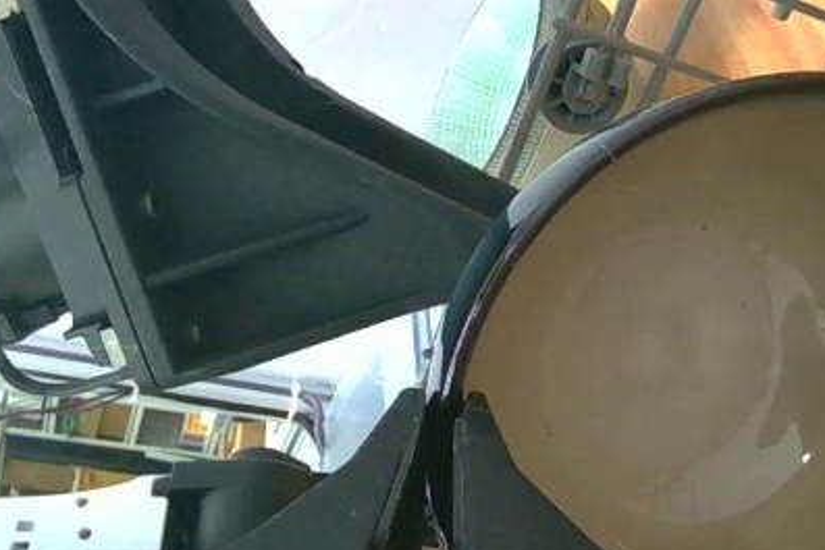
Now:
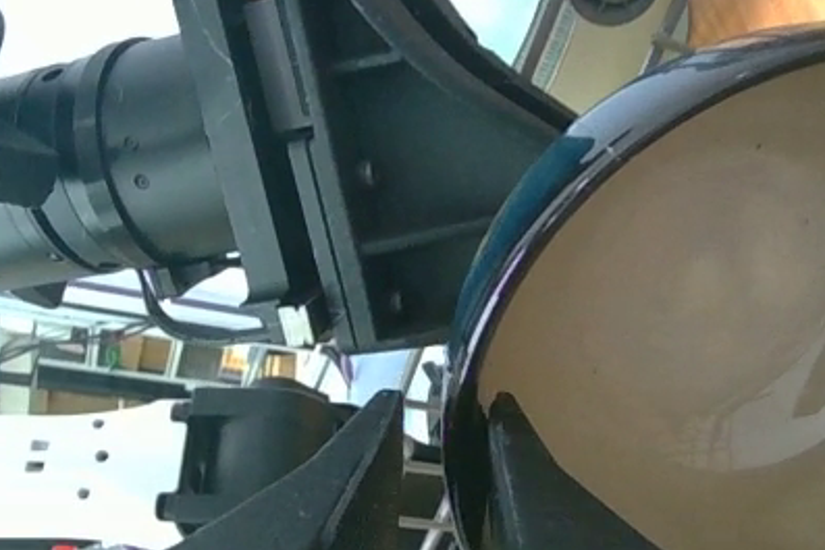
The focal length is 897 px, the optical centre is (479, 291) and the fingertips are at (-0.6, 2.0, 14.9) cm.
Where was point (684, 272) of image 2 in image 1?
[630, 340]
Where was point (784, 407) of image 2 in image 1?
[737, 465]
